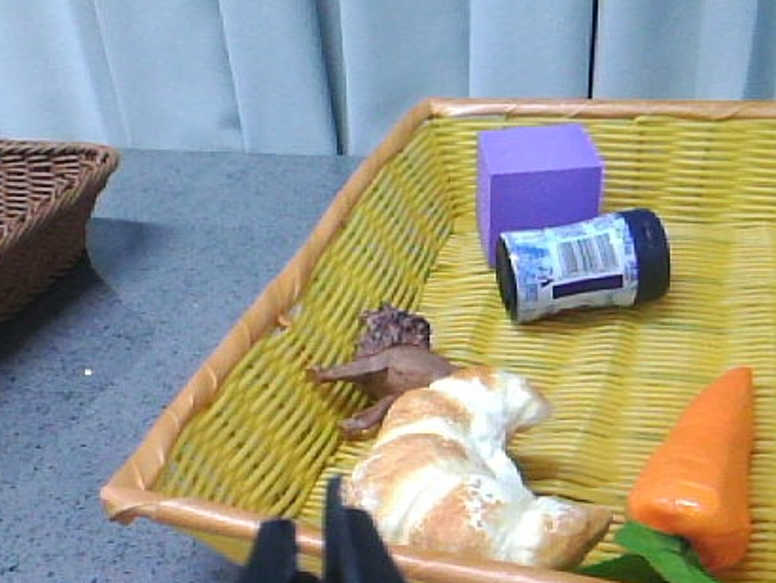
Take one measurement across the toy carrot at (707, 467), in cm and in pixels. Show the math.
Physical size ≈ 3.7 cm
Edge pixels: (647, 466), (749, 468)
Apparent size = √((749 − 647)² + (468 − 466)²) = 102 px
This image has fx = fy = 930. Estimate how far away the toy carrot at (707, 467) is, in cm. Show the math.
Depth = focal length × physical size / apparent size = 930 × 3.7 / 102 = 33.7 cm
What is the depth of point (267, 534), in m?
0.106
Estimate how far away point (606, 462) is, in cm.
38.9
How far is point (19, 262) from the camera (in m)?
0.538
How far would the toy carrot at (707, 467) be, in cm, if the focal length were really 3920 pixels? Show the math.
Depth = focal length × physical size / apparent size = 3920 × 3.7 / 102 = 142.2 cm
